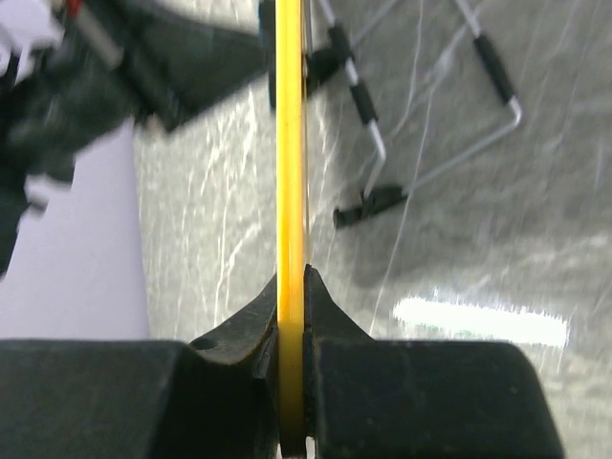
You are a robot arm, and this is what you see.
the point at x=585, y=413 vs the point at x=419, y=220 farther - The point at x=419, y=220.
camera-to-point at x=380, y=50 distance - 33.2 centimeters.
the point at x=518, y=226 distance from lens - 26.0 centimeters.
